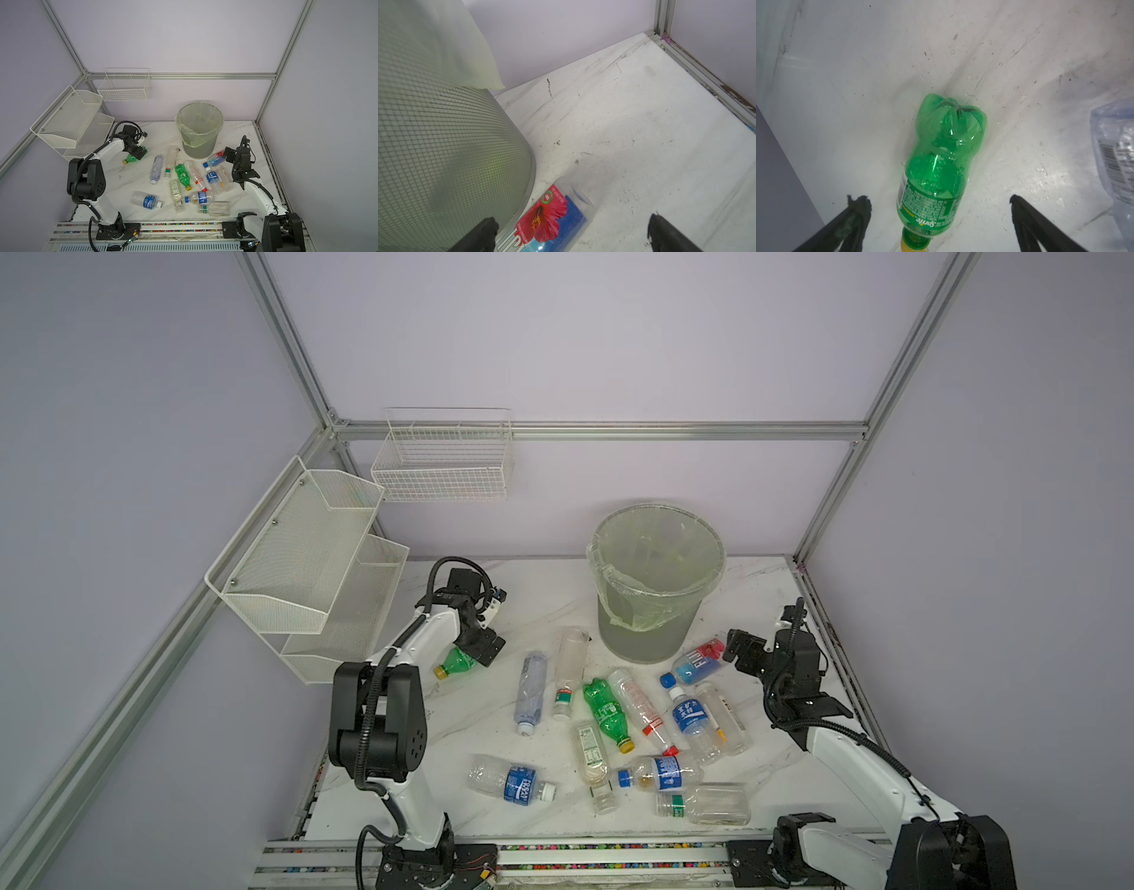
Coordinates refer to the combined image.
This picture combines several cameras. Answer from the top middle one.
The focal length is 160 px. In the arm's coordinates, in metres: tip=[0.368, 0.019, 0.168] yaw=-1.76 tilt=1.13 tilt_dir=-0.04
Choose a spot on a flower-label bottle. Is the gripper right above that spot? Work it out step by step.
Flower-label bottle: pixel (549, 224)
Going straight down, the gripper lands at: (607, 247)
Offset right in the image ≈ -0.053 m
Offset up in the image ≈ 0.016 m
Image right, in the arm's axes = (cos(yaw), sin(yaw)) = (cos(-1.76), sin(-1.76)) = (-0.188, -0.982)
Image up, in the arm's axes = (-sin(yaw), cos(yaw)) = (0.982, -0.188)
Move = offset right × image right + offset up × image up = -0.053 × (-0.188, -0.982) + 0.016 × (0.982, -0.188) = (0.026, 0.049) m
New position = tip + move = (0.368, 0.019) + (0.026, 0.049) = (0.394, 0.068) m
Distance to move = √(0.026² + 0.049²) = 0.055 m
Lined up (within 0.02 m)? 0.055 ≥ 0.02, so no
